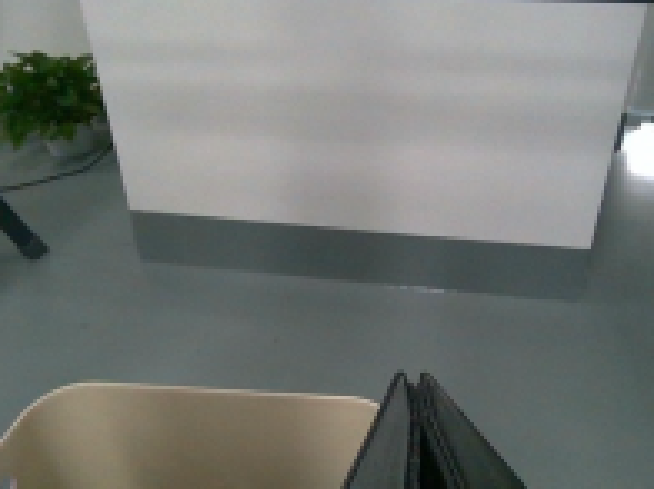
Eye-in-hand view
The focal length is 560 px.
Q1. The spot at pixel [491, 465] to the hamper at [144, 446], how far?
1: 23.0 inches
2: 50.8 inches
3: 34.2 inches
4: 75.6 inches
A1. 1

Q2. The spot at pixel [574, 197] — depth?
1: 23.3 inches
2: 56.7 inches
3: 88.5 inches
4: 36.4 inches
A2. 4

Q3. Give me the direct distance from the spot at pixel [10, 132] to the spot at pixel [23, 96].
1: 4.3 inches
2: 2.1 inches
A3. 1

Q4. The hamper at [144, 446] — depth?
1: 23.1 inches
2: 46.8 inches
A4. 1

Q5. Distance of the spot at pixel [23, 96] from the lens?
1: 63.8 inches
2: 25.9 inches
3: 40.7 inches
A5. 1

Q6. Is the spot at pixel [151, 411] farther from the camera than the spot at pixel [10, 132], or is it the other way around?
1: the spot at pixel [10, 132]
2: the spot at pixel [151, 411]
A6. 1

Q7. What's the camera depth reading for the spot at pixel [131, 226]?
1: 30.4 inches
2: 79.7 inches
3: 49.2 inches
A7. 3

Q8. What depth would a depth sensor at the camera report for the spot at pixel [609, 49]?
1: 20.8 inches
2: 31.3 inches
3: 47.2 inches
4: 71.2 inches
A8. 2

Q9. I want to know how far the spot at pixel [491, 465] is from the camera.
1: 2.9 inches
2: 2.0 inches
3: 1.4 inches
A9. 1

